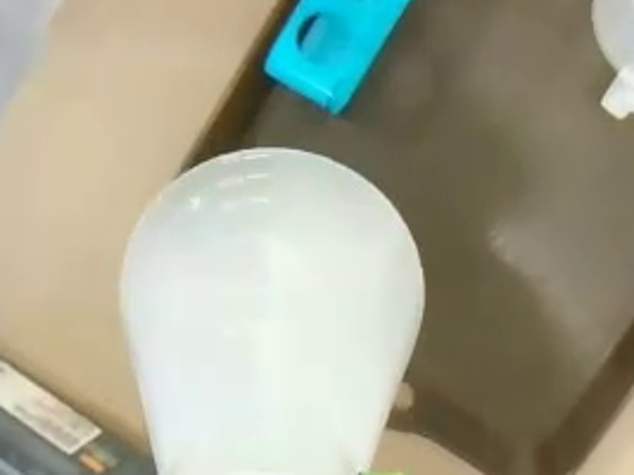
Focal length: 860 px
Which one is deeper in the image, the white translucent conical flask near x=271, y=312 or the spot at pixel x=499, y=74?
The spot at pixel x=499, y=74.
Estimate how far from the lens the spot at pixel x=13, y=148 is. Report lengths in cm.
Approximately 53.0 cm.
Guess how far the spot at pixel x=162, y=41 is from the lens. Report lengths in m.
Approximately 0.512 m.
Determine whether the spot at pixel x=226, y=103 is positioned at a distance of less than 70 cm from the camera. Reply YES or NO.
YES.
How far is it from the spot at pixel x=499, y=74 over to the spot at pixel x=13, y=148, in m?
Approximately 0.305 m.
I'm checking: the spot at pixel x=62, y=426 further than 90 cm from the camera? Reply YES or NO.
NO.
